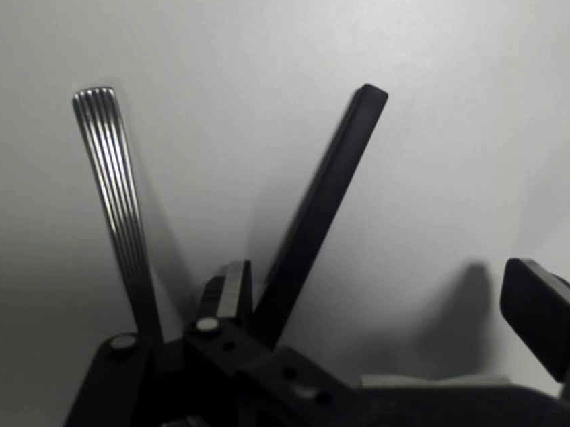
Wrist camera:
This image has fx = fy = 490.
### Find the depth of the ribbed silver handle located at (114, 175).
About 16.7 cm from the camera.

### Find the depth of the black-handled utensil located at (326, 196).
About 16.7 cm from the camera.

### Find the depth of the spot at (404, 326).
About 18.3 cm from the camera.

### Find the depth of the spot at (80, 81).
About 16.2 cm from the camera.

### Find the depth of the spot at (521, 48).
About 16.9 cm from the camera.

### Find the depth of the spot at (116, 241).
About 17.0 cm from the camera.

